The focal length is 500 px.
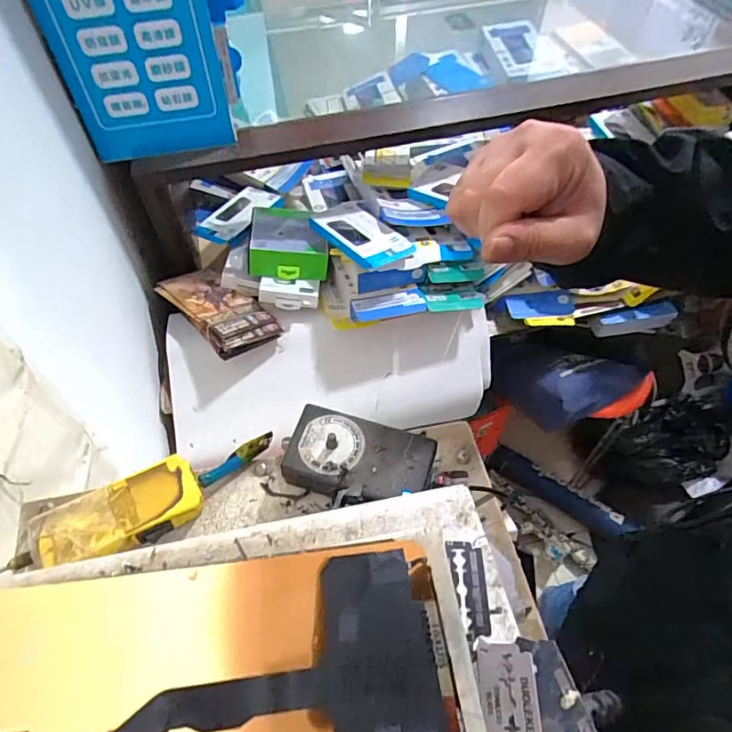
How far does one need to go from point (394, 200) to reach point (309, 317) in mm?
258

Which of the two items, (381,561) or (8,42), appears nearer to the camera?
(381,561)

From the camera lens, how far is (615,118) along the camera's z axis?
1.191 meters

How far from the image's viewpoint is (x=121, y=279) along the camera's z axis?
82.2 cm

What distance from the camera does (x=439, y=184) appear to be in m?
0.924

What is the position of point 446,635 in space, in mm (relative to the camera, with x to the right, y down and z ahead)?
(27, 91, 165)

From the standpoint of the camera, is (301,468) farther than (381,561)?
Yes

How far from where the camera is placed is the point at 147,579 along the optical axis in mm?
169

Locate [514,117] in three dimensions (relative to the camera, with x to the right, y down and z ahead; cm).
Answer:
(26.3, -44.1, 93.3)

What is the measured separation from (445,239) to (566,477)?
2.696 ft

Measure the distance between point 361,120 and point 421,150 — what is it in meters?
0.218

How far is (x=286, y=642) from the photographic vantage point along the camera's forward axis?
6.31 inches

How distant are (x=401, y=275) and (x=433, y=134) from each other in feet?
0.849

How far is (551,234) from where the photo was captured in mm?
278

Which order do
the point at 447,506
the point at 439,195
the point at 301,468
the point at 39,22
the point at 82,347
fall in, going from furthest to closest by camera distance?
1. the point at 439,195
2. the point at 82,347
3. the point at 39,22
4. the point at 301,468
5. the point at 447,506

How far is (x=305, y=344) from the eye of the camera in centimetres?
90.6

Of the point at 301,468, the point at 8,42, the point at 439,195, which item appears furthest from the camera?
the point at 439,195

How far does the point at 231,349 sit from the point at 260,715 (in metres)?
0.713

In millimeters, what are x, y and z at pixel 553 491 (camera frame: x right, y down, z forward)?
(504, 343, 1360)

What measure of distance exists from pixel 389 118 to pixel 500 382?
616 mm

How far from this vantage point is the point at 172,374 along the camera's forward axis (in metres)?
0.882

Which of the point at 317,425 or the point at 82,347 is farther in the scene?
the point at 82,347

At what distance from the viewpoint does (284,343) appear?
90.1 cm
